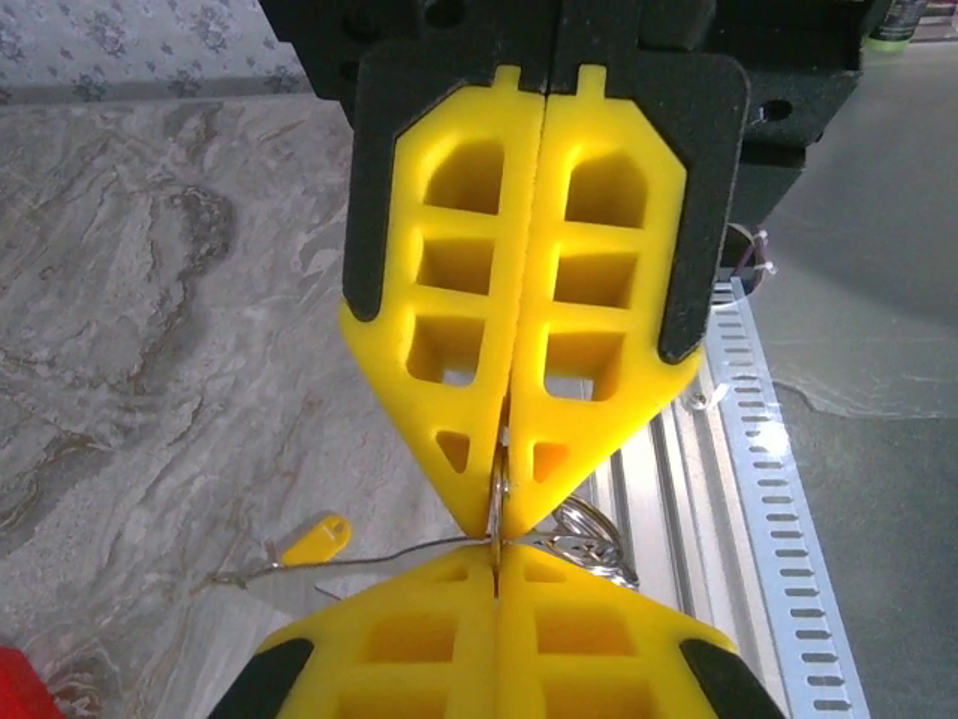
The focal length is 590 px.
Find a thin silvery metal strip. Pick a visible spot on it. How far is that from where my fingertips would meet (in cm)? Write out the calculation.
Where the fingertips would meet: pixel (494, 581), depth: about 9.3 cm
Thin silvery metal strip: pixel (824, 685), depth: about 30.5 cm
Forward = object depth - fingertip depth = 30.5 - 9.3 = 21.2 cm
Right of the fingertips: about 17.6 cm
Down from the fingertips: about 13.5 cm
Straight-line distance = sqrt(forward^2 + right^2 + down^2) = sqrt(21.2^2 + 17.6^2 + 13.5^2) = 30.7 cm
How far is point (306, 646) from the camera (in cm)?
6.3
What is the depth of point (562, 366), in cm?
9.1
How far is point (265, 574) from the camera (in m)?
0.35
